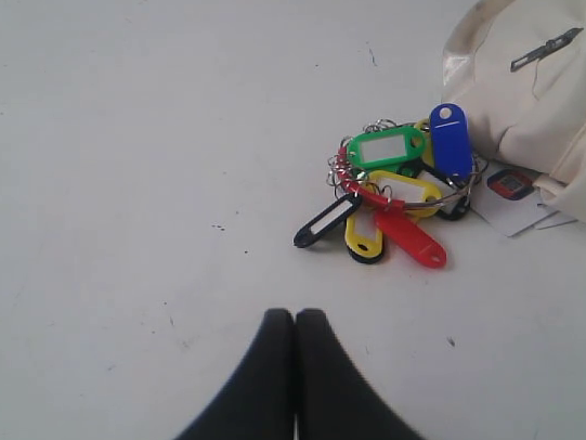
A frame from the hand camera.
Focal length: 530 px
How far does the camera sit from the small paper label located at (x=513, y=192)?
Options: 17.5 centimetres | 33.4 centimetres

33.4 centimetres

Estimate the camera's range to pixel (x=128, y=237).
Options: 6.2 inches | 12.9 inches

12.9 inches

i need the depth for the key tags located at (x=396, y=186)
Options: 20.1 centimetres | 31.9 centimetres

31.9 centimetres

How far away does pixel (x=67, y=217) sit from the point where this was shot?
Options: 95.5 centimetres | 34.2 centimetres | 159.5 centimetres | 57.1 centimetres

34.2 centimetres

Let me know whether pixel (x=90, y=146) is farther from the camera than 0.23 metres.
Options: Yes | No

Yes

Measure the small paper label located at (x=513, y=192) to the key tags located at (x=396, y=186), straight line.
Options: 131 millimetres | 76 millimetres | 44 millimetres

76 millimetres

